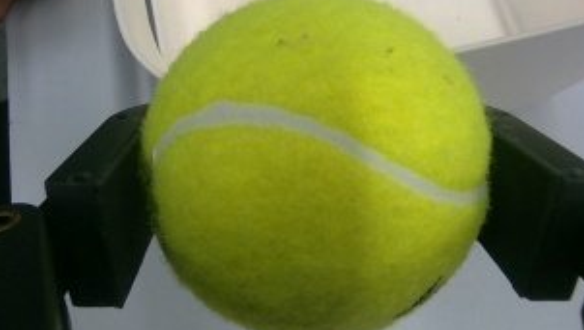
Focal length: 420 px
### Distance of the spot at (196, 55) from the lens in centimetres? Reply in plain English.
It's roughly 7.1 cm from the lens.

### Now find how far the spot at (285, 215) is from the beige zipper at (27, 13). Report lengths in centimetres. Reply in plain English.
This photo doesn't show any beige zipper.

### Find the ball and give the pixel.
(316, 163)

